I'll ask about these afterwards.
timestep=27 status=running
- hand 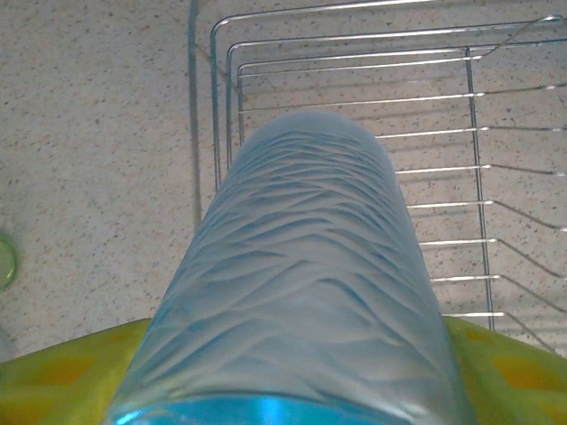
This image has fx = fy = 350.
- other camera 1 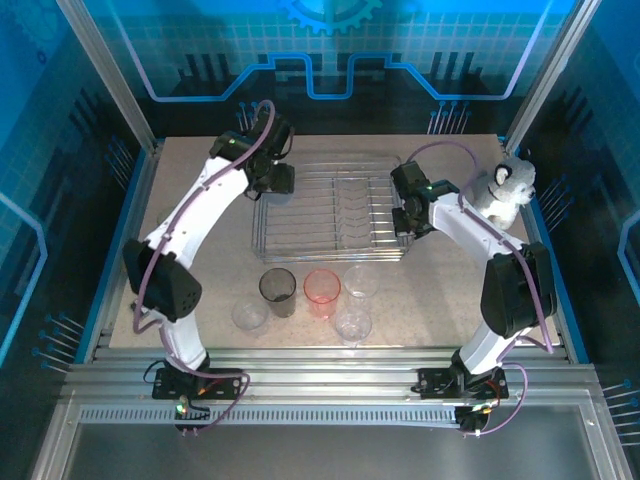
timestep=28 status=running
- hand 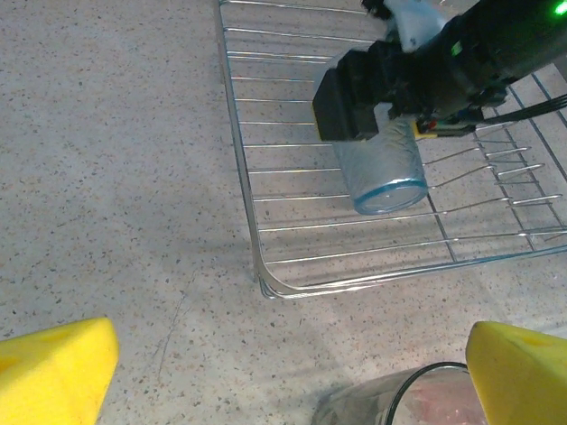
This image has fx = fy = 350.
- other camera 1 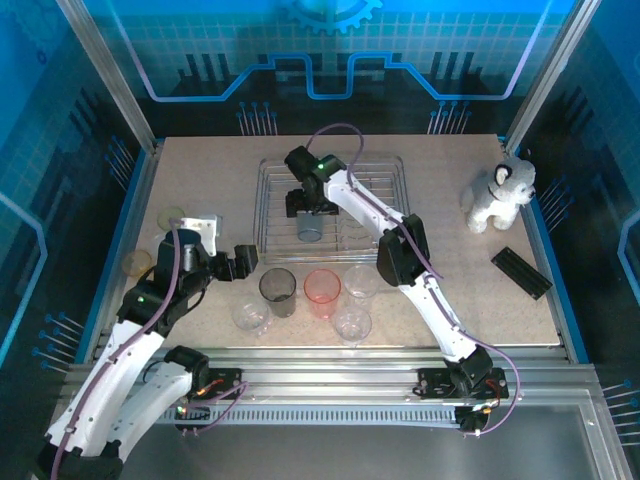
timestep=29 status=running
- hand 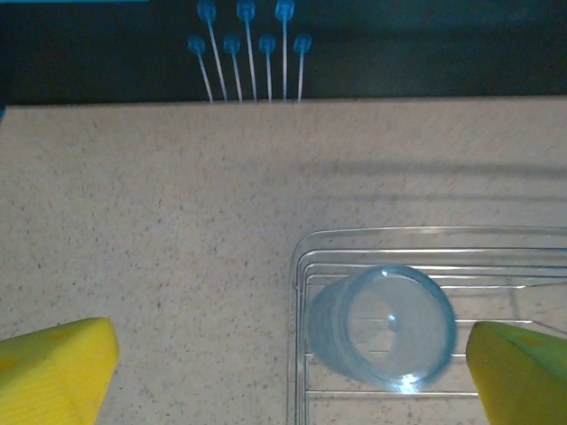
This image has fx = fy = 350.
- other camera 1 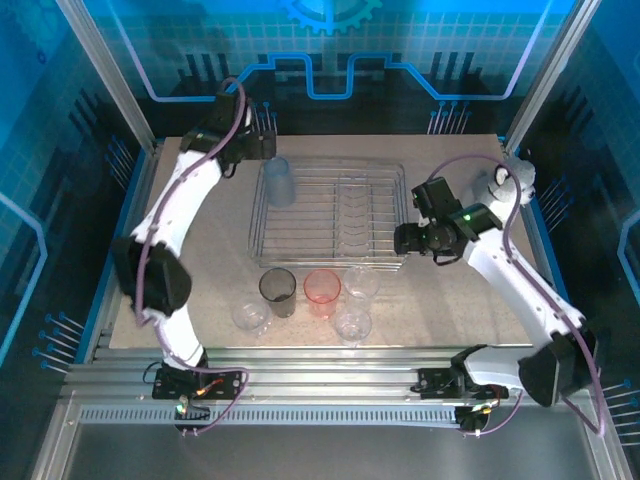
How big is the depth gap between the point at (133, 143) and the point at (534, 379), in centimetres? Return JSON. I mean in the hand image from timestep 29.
{"answer_cm": 34.9}
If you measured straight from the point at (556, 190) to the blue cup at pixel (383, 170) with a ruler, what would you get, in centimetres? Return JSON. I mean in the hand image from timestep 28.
{"answer_cm": 35.2}
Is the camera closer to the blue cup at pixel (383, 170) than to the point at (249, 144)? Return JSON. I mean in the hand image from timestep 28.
{"answer": true}
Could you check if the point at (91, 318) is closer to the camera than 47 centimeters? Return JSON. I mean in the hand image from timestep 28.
{"answer": true}
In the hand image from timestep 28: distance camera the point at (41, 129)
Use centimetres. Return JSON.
{"answer_cm": 32.4}
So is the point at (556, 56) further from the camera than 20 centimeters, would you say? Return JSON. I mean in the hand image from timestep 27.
{"answer": true}
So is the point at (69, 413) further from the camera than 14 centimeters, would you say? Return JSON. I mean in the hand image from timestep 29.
{"answer": false}
